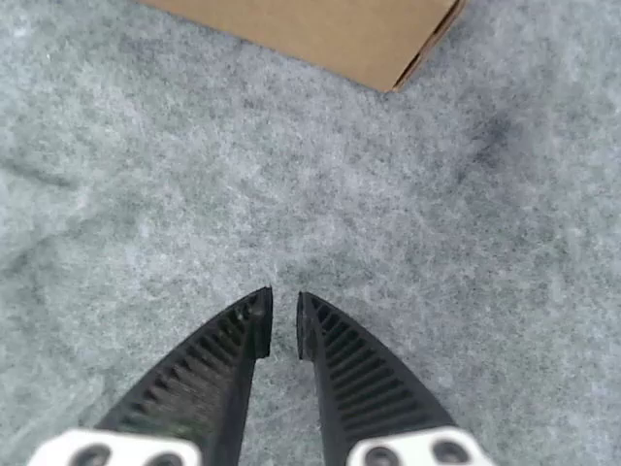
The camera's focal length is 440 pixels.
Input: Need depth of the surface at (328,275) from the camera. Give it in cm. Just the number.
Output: 14.4
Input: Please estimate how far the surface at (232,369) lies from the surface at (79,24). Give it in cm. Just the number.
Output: 12.2
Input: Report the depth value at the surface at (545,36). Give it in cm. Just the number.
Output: 16.0
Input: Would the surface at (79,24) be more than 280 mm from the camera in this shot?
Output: no
